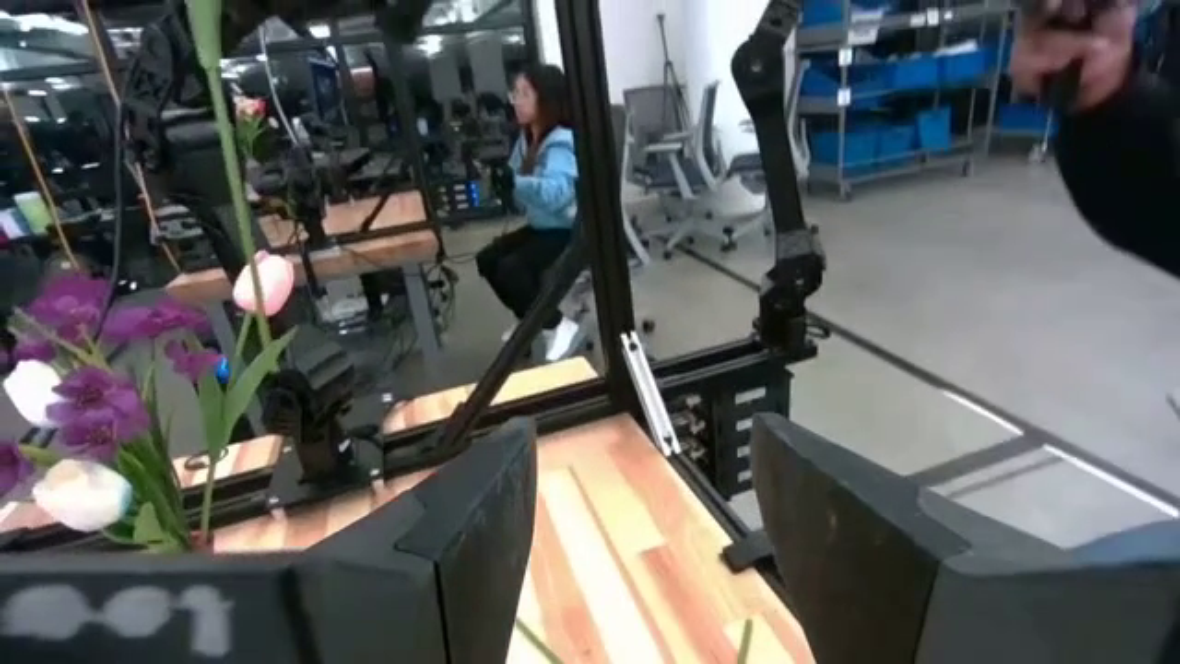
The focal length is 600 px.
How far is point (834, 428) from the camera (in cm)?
215.4
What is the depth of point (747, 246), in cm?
398.3
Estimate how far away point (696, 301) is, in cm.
322.1
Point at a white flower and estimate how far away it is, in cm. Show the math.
Location: (80, 491)
Endpoints: (63, 522), (103, 467)
Size in the image = sqrt((103 - 63)^2 + (522 - 467)^2) = 68 px
Actual size: about 3.7 cm
Depth = focal length * actual size / size in the image = 600 * 3.7 / 68 = 32.6 cm
